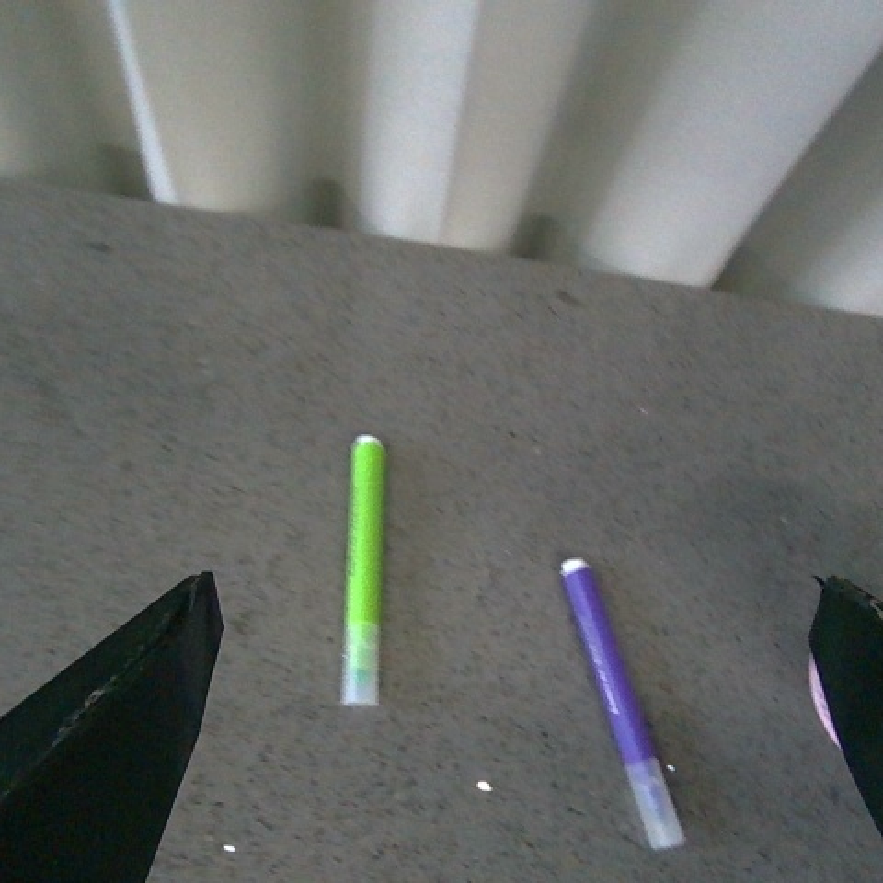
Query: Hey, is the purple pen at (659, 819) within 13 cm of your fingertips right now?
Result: no
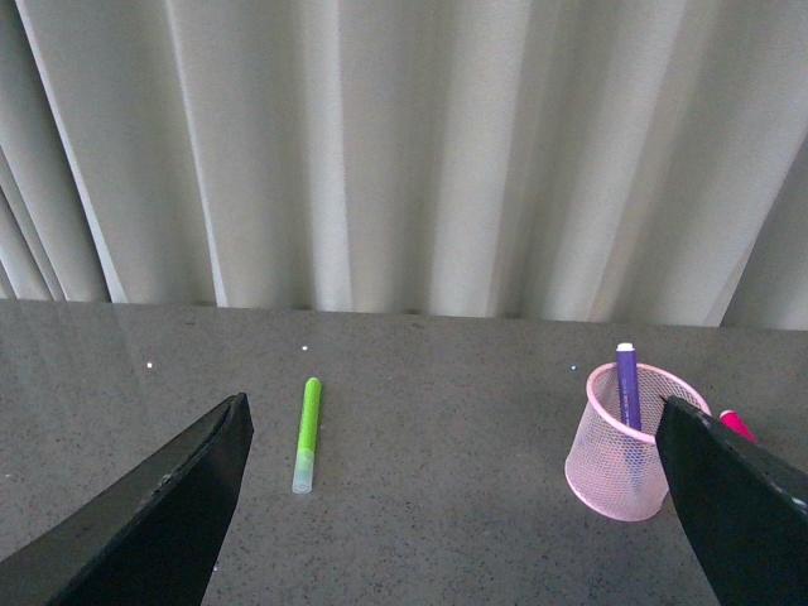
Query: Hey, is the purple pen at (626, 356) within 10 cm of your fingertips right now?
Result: no
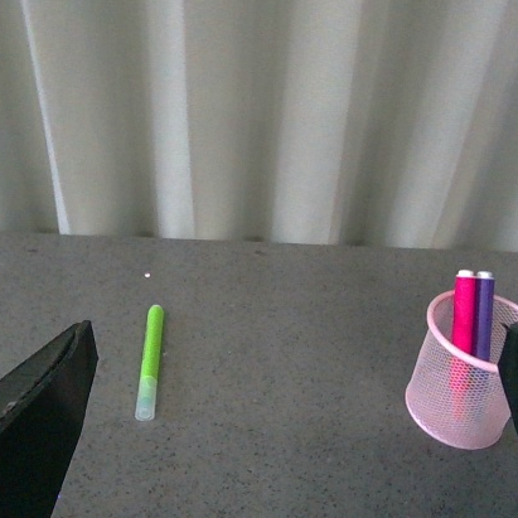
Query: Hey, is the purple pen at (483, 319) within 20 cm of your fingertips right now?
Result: no
